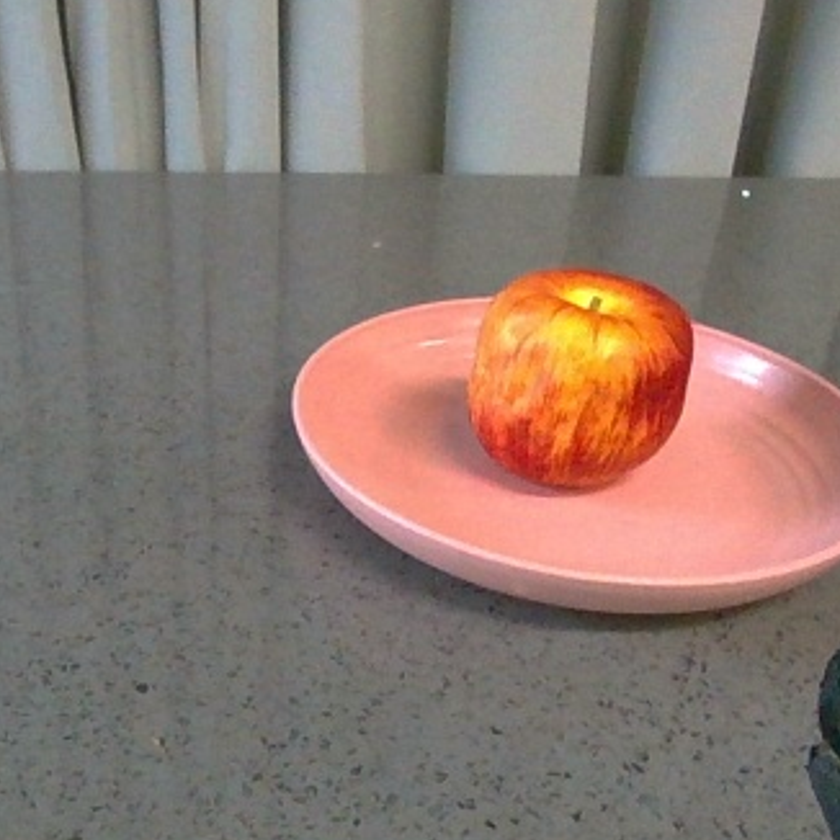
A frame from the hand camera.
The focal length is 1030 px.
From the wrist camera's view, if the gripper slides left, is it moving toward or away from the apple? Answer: Away from
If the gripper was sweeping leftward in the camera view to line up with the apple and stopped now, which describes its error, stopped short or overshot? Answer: Overshot
